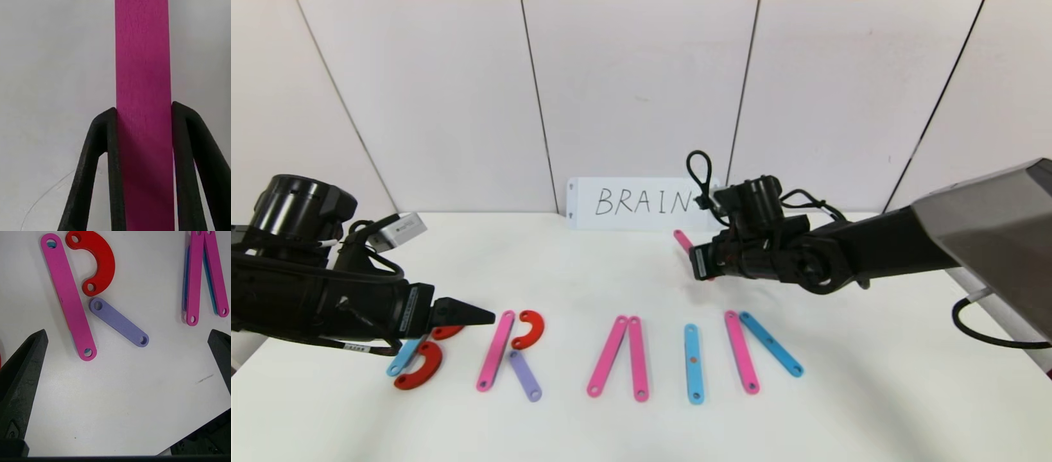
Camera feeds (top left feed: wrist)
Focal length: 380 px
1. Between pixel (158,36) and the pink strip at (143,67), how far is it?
0.012m
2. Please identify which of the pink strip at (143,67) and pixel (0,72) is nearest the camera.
the pink strip at (143,67)
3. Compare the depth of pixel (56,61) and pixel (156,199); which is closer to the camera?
pixel (156,199)
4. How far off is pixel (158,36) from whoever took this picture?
0.129m
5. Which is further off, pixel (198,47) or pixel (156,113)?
pixel (198,47)
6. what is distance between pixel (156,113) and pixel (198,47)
0.078m
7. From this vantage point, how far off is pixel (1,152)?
0.187m
